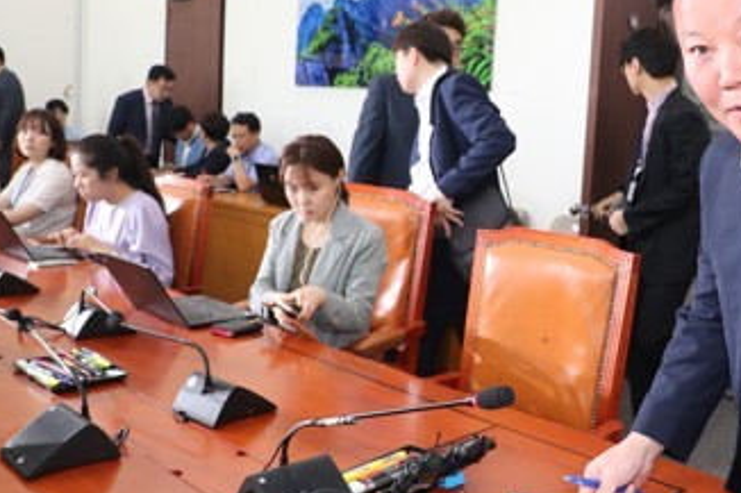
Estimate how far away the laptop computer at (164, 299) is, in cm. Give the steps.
Edges: (96, 255), (244, 318)
Real size across the line of sight ≈ 38.2 cm
Size in the image = √((244 − 96)² + (318 − 255)²) = 161 px
Focal length ≈ 860 px
Distance = focal length × real size / size in the image = 860 × 38.2 / 161 = 204.0 cm
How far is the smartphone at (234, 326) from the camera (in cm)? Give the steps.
Edges: (213, 333), (263, 322)
Real size across the line of sight ≈ 12.0 cm
Size in the image = √((263 − 213)² + (333 − 322)²) = 51 px
Distance = focal length × real size / size in the image = 860 × 12.0 / 51 = 202.4 cm
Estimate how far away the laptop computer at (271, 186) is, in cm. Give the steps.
Edges: (264, 164), (274, 206)
Real size across the line of sight ≈ 22.7 cm
Size in the image = √((274 − 264)² + (206 − 164)²) = 43 px
Distance = focal length × real size / size in the image = 860 × 22.7 / 43 = 454.0 cm
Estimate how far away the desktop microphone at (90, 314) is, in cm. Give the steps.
Edges: (79, 293), (129, 331)
Real size across the line of sight ≈ 13.9 cm
Size in the image = √((129 − 79)² + (331 − 293)²) = 63 px
Distance = focal length × real size / size in the image = 860 × 13.9 / 63 = 189.7 cm
